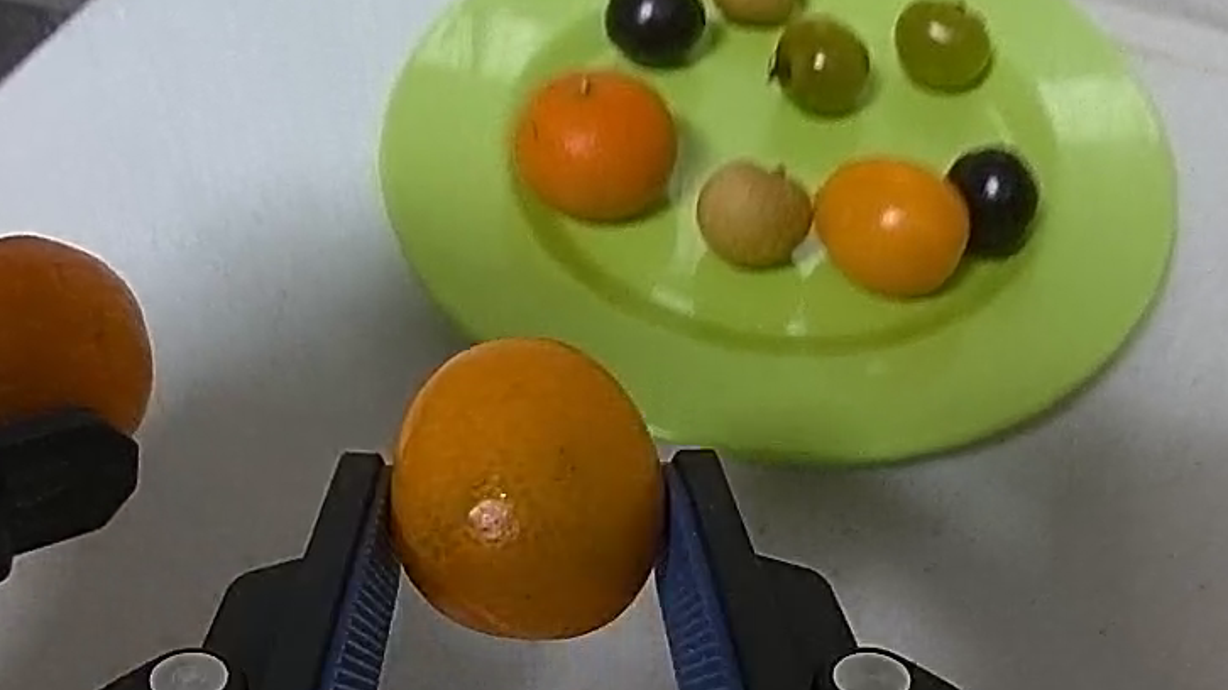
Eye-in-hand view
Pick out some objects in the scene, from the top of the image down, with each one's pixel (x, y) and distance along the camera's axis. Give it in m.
- green grape: [822, 66], 0.281 m
- dark purple grape: [1000, 191], 0.233 m

